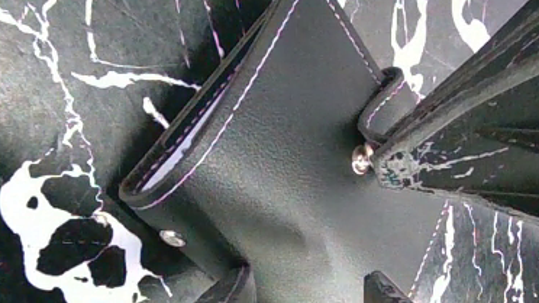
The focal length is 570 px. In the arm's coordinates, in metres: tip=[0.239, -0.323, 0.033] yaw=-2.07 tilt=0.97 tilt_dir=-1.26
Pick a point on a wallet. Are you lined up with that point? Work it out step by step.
Wallet: pixel (248, 181)
Spot straight below the gripper: (283, 274)
Offset right in the image ≈ -0.013 m
Offset up in the image ≈ 0.027 m
Image right, in the arm's axes = (cos(yaw), sin(yaw)) = (cos(-2.07), sin(-2.07)) = (-0.479, -0.878)
Image up, in the arm's axes = (-sin(yaw), cos(yaw)) = (0.878, -0.479)
Move = offset right × image right + offset up × image up = -0.013 × (-0.479, -0.878) + 0.027 × (0.878, -0.479) = (0.030, -0.002) m
Target = tip + move = (0.239, -0.323) + (0.030, -0.002) = (0.269, -0.325) m
Distance to move = √(0.030² + (-0.002)²) = 0.030 m
Lined up (within 0.02 m)? 0.030 ≥ 0.02, so no
